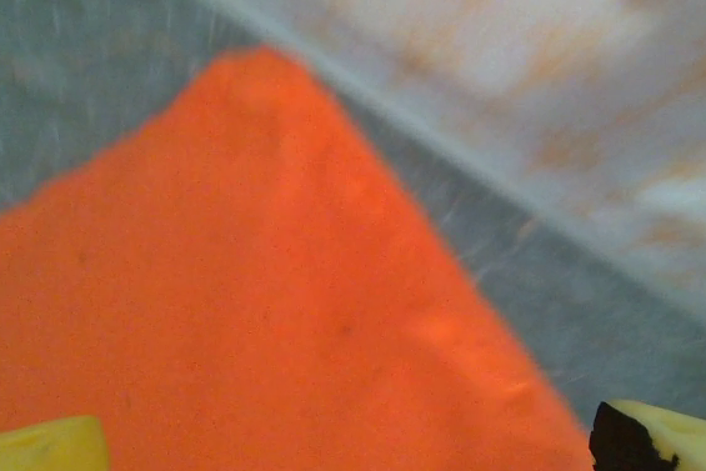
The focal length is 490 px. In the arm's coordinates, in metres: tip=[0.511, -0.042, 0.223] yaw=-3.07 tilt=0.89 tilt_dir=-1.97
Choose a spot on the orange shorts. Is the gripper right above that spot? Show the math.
Orange shorts: pixel (271, 357)
Where the gripper would land: (178, 414)
Gap right in the picture ≈ 0.045 m
Gap up in the picture ≈ 0.030 m
Picture right, in the arm's axes = (cos(yaw), sin(yaw)) = (cos(-3.07), sin(-3.07)) = (-0.997, -0.072)
Picture up, in the arm's axes = (-sin(yaw), cos(yaw)) = (0.072, -0.997)
Move = gap right * picture right + gap up * picture up = 0.045 * (-0.997, -0.072) + 0.030 * (0.072, -0.997) = (-0.043, -0.033) m
New position = tip + move = (0.511, -0.042) + (-0.043, -0.033) = (0.468, -0.075) m
Distance to move = sqrt((-0.043)^2 + (-0.033)^2) = 0.054 m
Lined up (within 0.02 m)? 0.054 >= 0.02, so no
